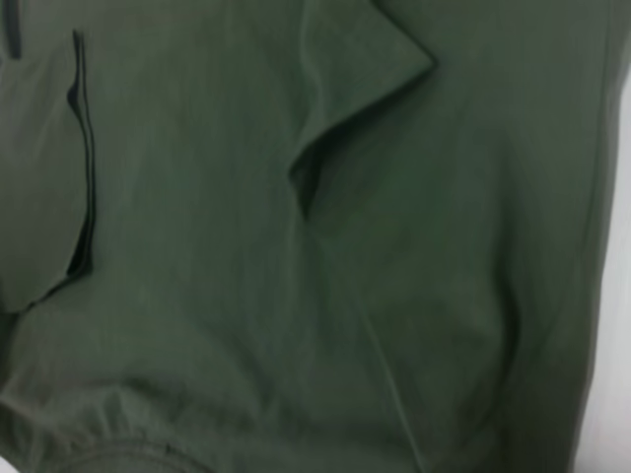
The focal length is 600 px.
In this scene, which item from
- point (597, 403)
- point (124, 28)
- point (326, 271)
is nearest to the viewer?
point (597, 403)

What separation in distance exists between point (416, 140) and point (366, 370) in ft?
0.31

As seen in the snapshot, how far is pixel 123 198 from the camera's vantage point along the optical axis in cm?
35.6

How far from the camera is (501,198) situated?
0.21m

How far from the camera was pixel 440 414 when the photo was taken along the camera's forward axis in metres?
0.21

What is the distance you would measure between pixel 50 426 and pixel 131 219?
132 millimetres

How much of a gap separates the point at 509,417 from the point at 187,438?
0.517ft

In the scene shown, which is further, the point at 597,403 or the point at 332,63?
the point at 332,63

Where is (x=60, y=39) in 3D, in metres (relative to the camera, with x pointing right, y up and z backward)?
(-0.187, 0.143, -0.434)

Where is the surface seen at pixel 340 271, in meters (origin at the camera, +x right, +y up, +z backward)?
(0.008, -0.014, -0.252)

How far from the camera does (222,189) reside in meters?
0.30

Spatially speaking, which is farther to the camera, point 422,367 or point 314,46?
point 314,46

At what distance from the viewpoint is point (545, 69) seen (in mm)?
210

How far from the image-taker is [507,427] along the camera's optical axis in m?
0.20

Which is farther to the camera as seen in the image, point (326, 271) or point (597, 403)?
point (326, 271)

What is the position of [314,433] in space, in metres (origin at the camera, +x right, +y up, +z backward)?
(-0.003, -0.081, -0.248)

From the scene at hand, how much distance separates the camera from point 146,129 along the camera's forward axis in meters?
0.35

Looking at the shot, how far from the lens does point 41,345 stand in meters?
0.38

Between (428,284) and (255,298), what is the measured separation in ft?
0.29

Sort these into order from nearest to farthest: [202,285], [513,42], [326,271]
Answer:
[513,42] < [326,271] < [202,285]

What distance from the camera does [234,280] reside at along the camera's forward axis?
28.9cm

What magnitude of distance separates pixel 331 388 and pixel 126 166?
19.7 centimetres

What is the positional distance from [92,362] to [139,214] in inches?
3.49
